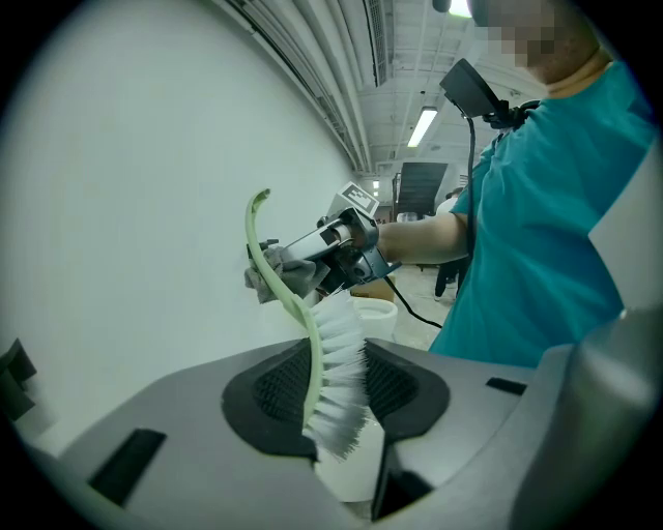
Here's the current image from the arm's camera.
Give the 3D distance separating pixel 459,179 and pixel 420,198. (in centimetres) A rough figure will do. Somewhere around 136 centimetres.
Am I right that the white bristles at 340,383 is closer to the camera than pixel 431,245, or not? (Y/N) Y
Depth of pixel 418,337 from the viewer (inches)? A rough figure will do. Maybe 58 inches.
